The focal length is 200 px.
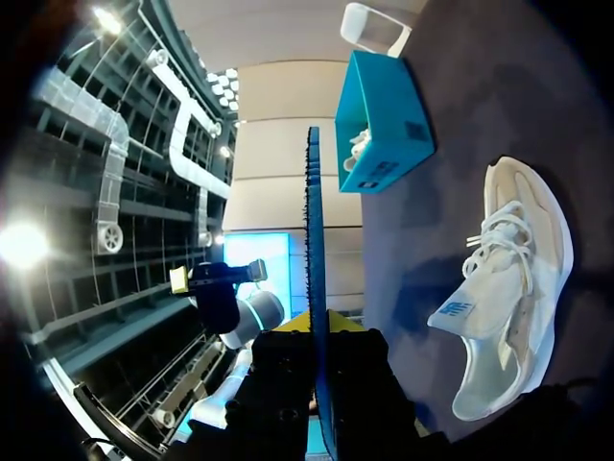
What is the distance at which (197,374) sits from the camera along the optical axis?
173.61 inches

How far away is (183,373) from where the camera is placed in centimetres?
399.0

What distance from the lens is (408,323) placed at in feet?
1.544

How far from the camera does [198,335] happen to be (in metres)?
5.360

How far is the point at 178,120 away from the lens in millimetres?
3410

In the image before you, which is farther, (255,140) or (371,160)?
(255,140)

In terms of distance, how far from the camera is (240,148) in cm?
216.7

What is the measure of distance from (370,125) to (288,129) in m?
2.257

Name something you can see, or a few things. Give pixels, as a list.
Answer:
- shoe (508, 279)
- insole (315, 240)

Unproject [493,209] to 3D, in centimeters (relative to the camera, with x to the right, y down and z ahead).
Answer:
(17.9, -2.7, 15.1)

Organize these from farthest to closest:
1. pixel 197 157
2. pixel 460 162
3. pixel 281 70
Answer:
pixel 197 157
pixel 281 70
pixel 460 162

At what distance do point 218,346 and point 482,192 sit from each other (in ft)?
26.055

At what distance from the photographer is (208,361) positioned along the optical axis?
16.920 feet

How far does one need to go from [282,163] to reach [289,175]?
0.168 metres

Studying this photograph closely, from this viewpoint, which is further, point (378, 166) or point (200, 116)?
point (200, 116)

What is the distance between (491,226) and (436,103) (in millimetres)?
300

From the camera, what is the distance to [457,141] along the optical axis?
264mm

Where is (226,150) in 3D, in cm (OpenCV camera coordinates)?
(-301.6, -275.9, 557.8)
